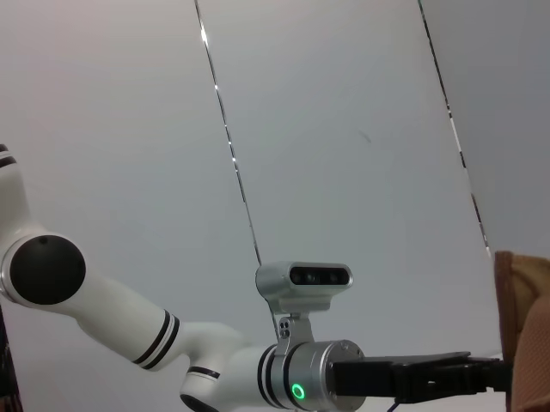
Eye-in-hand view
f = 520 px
In camera coordinates, the spot at pixel (226, 155) has a depth of 875 mm.
Measured from the camera, the farther of the spot at pixel (288, 302) and the spot at pixel (448, 101) is the spot at pixel (448, 101).
The 3D distance between the spot at pixel (448, 101) and the spot at pixel (433, 105) comes to 27 mm.
